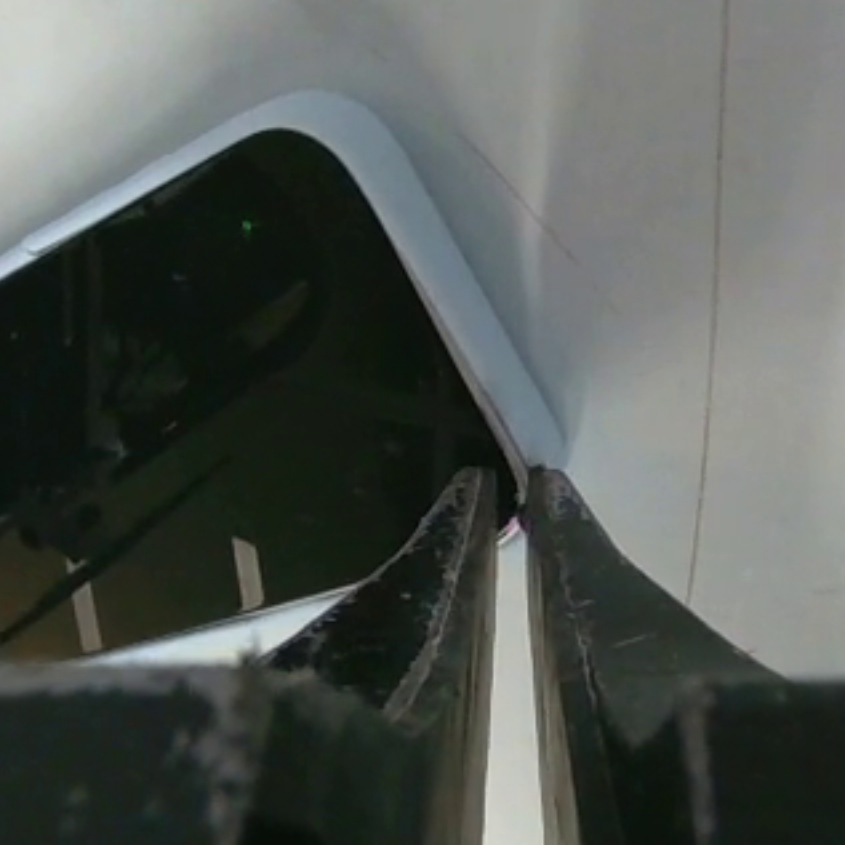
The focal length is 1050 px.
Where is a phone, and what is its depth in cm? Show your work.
Pixel: (195, 406)
Opposite edges: (59, 220), (276, 605)
Span in the image = √((276 - 59)² + (605 - 220)²) = 442 px
Physical span ≈ 7.5 cm
Distance from the camera = focal length · physical span / span in the image = 1050 · 7.5 / 442 = 17.8 cm
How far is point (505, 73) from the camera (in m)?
0.142
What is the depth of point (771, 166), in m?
0.136
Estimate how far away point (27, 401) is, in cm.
18.4
